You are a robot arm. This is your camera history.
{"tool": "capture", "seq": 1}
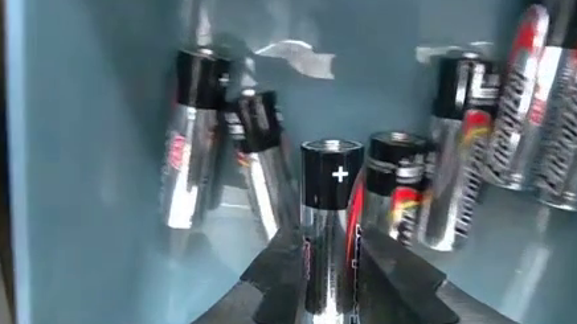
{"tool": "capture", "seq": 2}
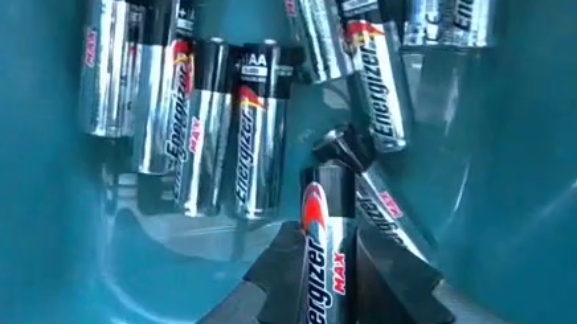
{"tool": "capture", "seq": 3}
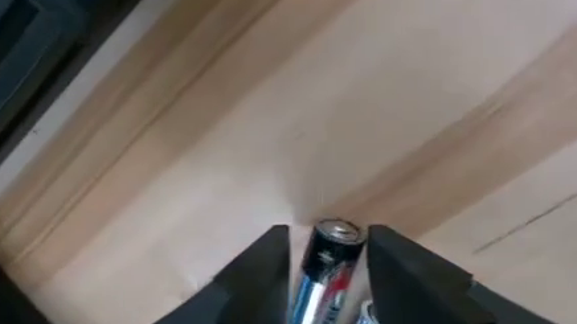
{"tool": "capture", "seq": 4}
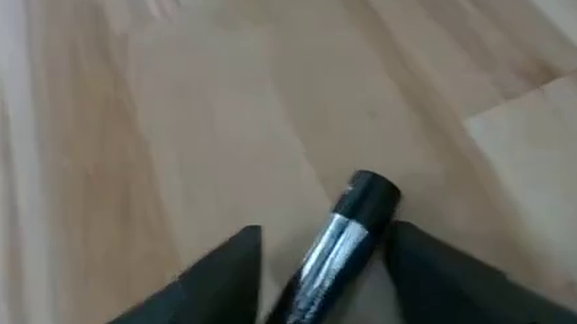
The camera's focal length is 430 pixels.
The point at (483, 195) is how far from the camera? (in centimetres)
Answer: 9.5
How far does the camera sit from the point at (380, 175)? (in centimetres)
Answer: 9.8
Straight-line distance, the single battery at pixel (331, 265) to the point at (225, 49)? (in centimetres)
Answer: 6.8
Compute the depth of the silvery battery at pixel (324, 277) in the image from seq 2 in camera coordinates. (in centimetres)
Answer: 9.6
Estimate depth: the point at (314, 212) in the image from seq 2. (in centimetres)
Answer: 9.9
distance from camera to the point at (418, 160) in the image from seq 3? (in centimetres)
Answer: 10.6
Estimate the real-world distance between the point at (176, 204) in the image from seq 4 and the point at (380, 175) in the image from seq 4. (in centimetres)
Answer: 4.8
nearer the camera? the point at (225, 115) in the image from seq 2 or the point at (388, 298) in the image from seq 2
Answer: point at (388, 298) in the image from seq 2
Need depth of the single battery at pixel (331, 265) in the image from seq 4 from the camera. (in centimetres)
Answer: 8.7
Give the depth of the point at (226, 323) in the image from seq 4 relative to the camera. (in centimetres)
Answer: 6.9
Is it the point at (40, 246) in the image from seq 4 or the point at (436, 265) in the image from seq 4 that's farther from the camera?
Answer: point at (40, 246) in the image from seq 4
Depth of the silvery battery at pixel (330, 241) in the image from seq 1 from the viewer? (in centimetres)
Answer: 9.5
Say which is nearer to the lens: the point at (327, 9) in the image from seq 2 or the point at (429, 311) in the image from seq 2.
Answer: point at (429, 311) in the image from seq 2
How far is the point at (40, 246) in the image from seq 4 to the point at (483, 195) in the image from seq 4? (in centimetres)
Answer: 10.4
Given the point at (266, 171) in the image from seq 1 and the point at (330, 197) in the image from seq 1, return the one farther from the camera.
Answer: point at (266, 171) in the image from seq 1
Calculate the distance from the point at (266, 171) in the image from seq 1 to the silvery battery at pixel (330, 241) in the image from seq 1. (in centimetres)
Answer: 3.1
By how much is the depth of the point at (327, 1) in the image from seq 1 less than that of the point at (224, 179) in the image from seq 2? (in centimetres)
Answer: 2.3
